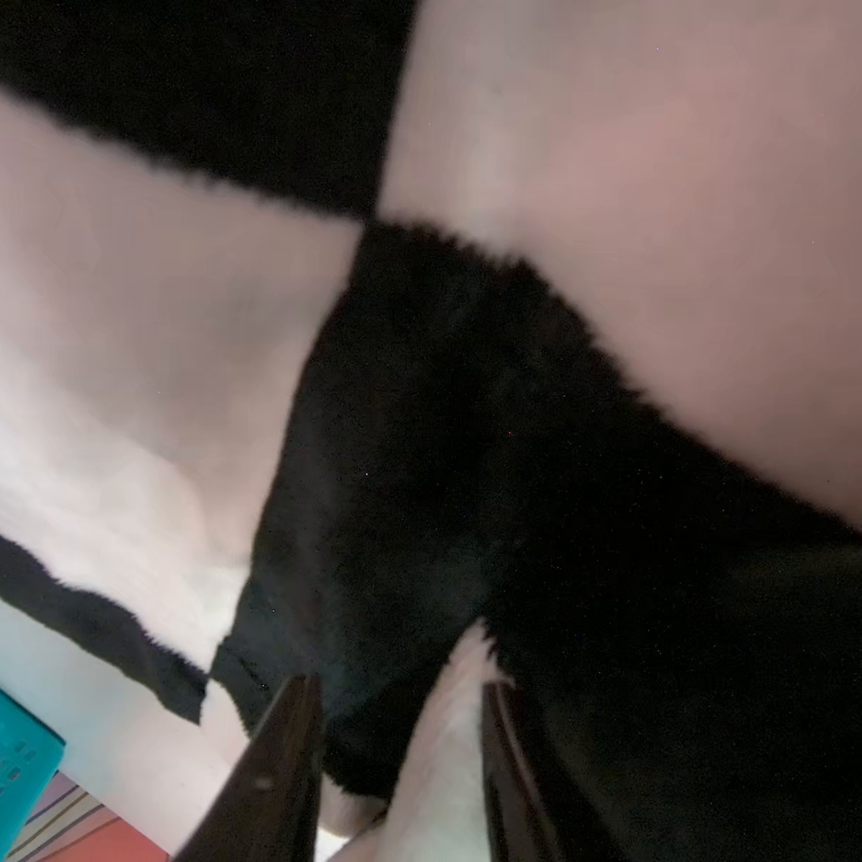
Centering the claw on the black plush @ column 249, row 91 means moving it 2.3 cm left and 9.7 cm up.
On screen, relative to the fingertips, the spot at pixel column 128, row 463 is higher.
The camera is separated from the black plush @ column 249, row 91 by 6.4 cm.
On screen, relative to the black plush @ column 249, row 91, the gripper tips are lower.
